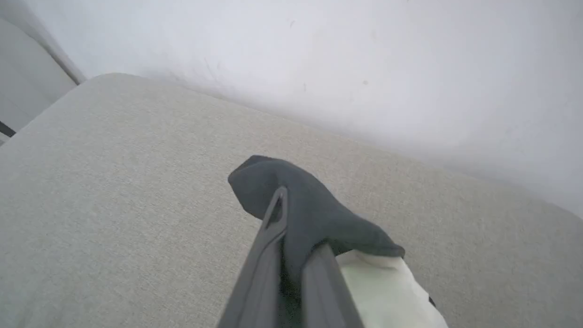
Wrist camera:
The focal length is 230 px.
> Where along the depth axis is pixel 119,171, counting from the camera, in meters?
0.37 m
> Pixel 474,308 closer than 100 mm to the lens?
no
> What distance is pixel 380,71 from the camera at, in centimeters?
41 cm
